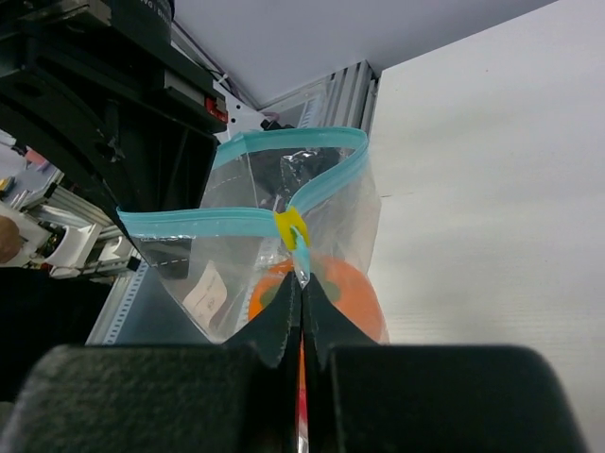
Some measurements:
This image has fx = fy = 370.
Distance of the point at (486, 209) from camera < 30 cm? No
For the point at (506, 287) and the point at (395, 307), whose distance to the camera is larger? point at (395, 307)
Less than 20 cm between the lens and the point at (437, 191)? No
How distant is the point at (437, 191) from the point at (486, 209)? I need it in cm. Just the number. 6.8
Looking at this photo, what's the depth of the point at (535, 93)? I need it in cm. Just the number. 44.9
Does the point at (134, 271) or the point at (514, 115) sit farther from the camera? point at (134, 271)
